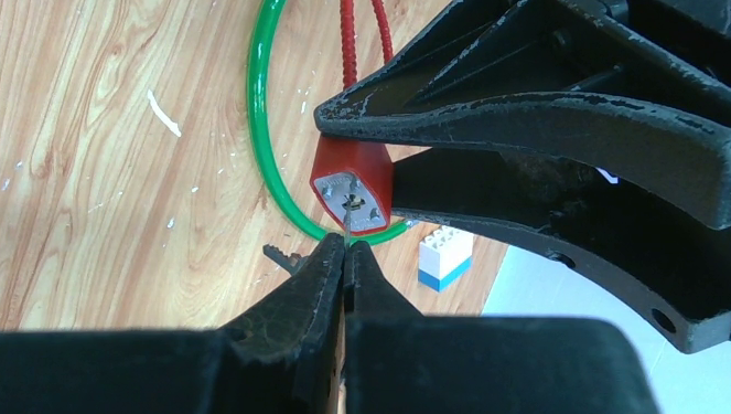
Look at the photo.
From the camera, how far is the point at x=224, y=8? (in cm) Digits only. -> 28.1
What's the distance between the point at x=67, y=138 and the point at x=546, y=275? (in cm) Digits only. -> 66.3
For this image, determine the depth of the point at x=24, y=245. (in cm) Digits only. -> 25.0
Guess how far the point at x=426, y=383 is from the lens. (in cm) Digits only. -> 3.2
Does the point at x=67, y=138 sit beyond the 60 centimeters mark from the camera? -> No.
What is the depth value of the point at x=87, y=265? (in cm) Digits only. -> 27.9
